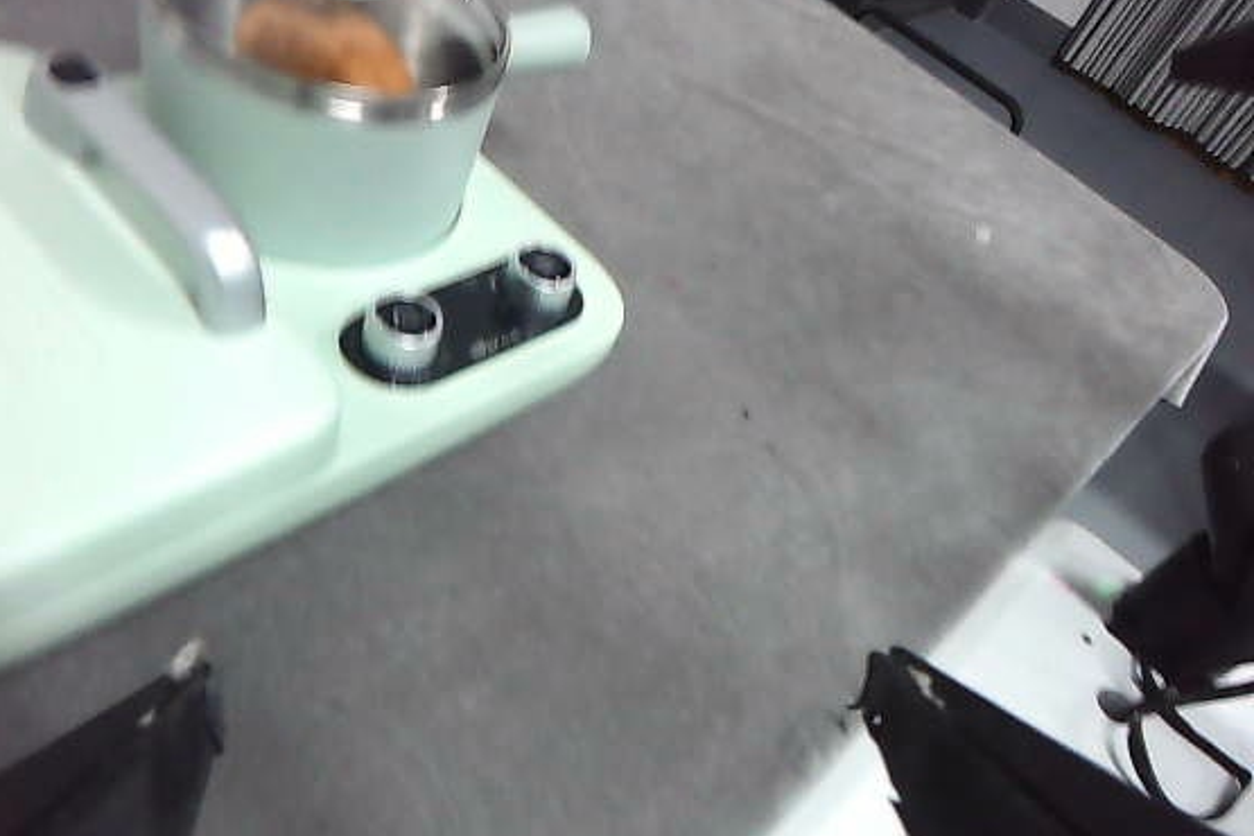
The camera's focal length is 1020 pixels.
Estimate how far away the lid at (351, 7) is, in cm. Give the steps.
True size ≈ 15.3 cm
Edge pixels: (152, 7), (493, 7)
Size in pixels = 493 − 152 = 341 px
Depth = focal length × true size ÷ size in pixels = 1020 × 15.3 ÷ 341 = 45.8 cm
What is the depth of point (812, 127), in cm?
81.4
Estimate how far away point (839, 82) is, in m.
0.88
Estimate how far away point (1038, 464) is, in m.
0.62
